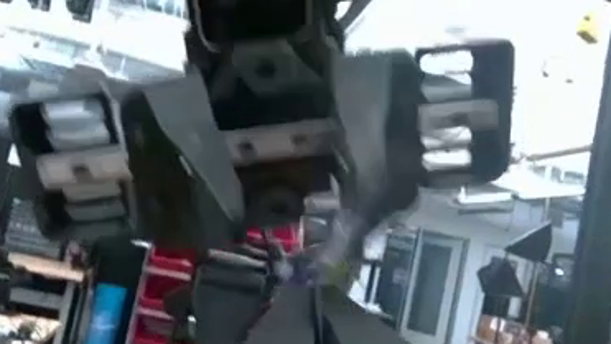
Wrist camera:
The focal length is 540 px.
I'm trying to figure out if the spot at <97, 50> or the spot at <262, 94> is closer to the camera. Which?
the spot at <262, 94>

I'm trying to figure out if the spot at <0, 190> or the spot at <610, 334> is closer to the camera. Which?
the spot at <610, 334>

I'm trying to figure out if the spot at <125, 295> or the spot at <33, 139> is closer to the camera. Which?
the spot at <33, 139>

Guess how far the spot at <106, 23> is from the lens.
4.32 metres

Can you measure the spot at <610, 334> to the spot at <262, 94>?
0.49 metres

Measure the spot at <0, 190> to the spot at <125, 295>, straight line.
1.38 metres

